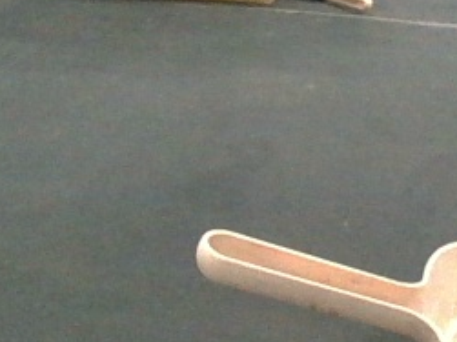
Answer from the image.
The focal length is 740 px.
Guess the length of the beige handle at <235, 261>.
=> Approx. 11.8 centimeters.
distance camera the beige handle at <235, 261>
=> Approx. 36.7 centimeters.
